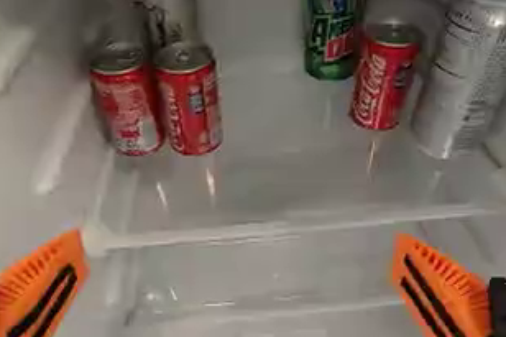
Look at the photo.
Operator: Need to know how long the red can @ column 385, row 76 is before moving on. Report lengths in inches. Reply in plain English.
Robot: The longest visible dimension of the red can @ column 385, row 76 is 4.5 inches.
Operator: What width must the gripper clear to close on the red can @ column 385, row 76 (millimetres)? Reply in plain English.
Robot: To grasp the red can @ column 385, row 76, the gripper must open about 53 millimetres.
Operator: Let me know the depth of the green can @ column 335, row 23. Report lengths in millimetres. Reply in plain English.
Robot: The range from the camera to the green can @ column 335, row 23 is 438 millimetres.
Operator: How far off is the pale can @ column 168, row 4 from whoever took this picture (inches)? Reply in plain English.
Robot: The pale can @ column 168, row 4 sits 14.8 inches from the camera.
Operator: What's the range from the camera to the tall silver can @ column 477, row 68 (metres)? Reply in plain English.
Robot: Along the camera's viewing axis, the tall silver can @ column 477, row 68 is 0.314 metres out.
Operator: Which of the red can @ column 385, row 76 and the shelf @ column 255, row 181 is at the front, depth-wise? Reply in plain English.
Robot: Between the red can @ column 385, row 76 and the shelf @ column 255, row 181, the one closer to the camera is the red can.
